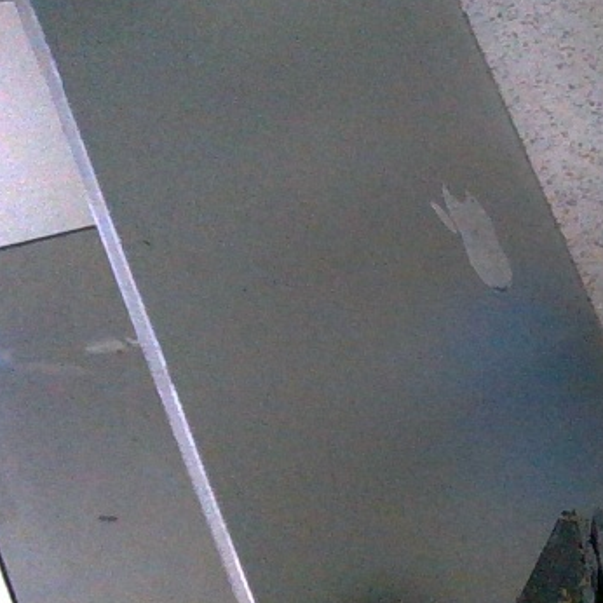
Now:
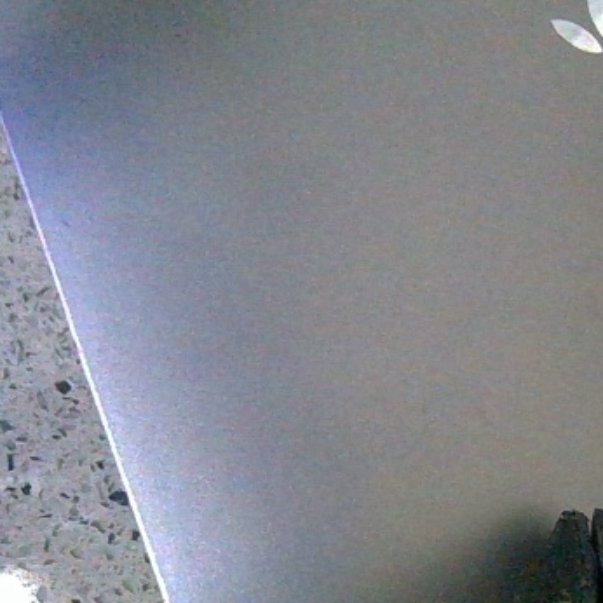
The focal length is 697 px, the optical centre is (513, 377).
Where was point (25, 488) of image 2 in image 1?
out of view
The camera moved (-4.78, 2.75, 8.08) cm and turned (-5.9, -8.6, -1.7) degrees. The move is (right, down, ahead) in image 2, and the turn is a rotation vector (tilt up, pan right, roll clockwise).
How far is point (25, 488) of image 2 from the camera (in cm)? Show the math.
In image 1: out of view, so can't triangulate
Depth by eye ≈ 11.1 cm
